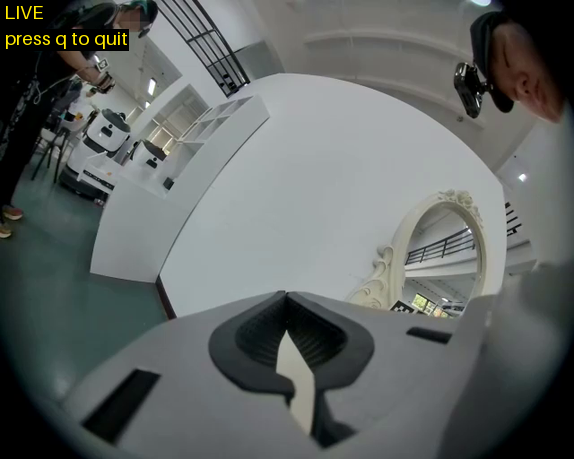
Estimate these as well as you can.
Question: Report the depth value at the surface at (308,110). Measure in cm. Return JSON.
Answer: {"result_cm": 96.5}

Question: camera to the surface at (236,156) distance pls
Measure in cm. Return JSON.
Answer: {"result_cm": 103.0}

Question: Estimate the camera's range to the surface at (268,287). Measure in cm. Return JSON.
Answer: {"result_cm": 58.9}

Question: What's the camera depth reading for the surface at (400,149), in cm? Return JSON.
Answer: {"result_cm": 57.6}

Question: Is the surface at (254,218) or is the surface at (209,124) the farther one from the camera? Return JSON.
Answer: {"result": "surface at (209,124)"}

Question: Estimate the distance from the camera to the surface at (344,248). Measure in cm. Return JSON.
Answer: {"result_cm": 53.5}

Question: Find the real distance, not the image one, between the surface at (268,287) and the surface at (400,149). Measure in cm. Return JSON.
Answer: {"result_cm": 102.6}

